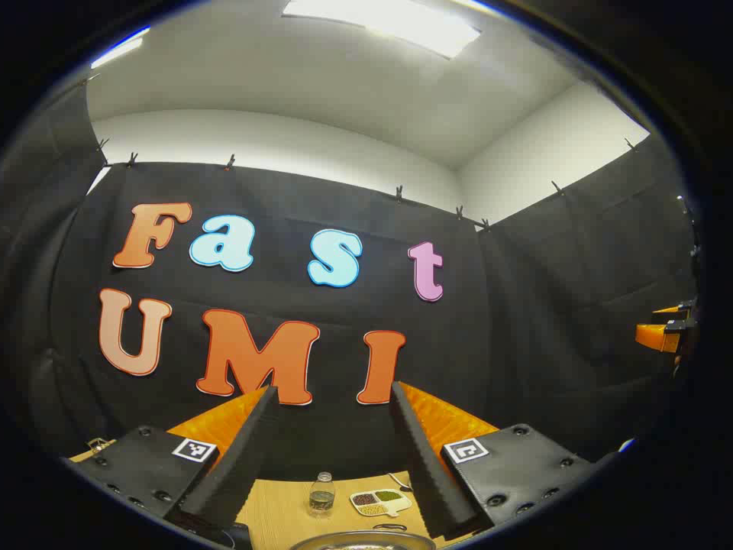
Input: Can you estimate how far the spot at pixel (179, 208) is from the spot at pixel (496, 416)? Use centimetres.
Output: approx. 142.9 cm
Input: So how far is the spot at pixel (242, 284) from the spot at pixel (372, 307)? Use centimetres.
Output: approx. 38.1 cm
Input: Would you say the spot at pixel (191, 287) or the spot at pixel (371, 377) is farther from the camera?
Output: the spot at pixel (371, 377)
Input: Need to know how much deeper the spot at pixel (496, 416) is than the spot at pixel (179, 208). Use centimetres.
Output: approx. 10.0 cm
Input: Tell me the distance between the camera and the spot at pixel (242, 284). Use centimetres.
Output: approx. 60.5 cm
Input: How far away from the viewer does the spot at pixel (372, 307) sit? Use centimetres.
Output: approx. 70.3 cm
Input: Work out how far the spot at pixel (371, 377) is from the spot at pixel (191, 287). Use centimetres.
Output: approx. 59.6 cm
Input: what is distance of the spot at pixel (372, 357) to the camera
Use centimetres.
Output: approx. 66.1 cm
